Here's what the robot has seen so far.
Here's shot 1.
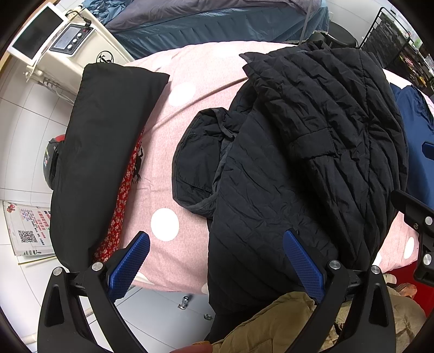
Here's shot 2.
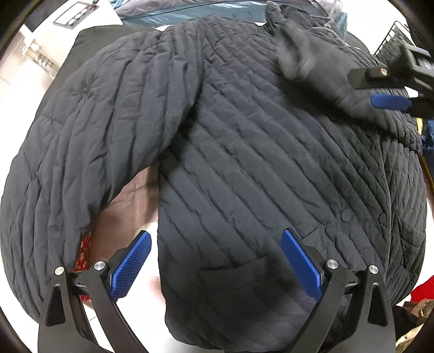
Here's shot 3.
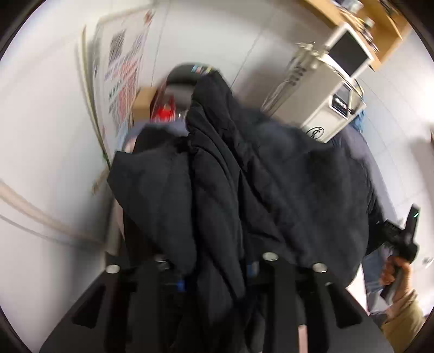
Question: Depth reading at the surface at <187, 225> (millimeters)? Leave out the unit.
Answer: 99

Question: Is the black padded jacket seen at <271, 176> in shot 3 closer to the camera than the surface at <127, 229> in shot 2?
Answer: yep

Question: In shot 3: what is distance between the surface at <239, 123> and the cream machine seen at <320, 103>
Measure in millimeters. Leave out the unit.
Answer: 671

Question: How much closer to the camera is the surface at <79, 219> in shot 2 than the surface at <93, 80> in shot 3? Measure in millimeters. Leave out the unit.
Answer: 215

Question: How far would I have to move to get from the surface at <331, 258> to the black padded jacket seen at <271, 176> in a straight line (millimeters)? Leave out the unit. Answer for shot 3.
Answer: 119

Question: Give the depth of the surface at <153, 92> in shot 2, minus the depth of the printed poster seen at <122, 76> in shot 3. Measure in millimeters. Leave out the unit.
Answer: -398

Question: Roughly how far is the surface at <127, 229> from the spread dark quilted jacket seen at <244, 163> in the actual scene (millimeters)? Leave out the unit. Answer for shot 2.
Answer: 175

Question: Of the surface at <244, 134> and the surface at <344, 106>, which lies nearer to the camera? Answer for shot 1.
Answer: surface at <344, 106>

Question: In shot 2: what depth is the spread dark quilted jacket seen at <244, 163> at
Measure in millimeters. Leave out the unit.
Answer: 168

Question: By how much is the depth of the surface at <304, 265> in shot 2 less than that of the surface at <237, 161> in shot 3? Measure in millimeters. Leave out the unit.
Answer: 85

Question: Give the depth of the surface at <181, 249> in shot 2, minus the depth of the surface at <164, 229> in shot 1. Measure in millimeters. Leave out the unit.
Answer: -87

